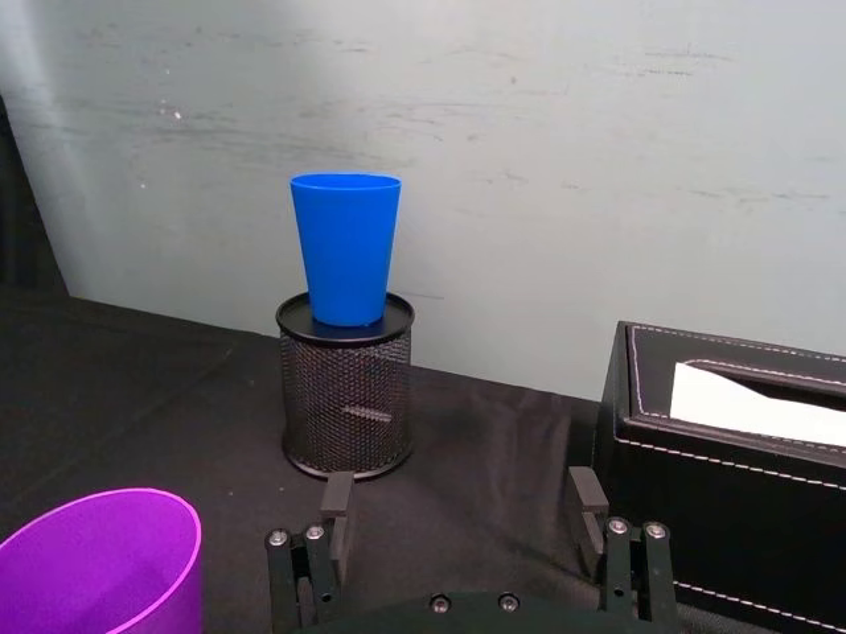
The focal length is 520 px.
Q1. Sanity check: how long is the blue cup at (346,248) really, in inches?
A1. It's 3.8 in long.

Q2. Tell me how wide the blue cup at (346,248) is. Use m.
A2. roughly 0.052 m

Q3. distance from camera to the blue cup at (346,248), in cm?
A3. 28.0 cm.

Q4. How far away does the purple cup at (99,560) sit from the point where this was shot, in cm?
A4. Around 18.8 cm.

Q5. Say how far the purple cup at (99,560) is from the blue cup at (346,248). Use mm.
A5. Approximately 174 mm.

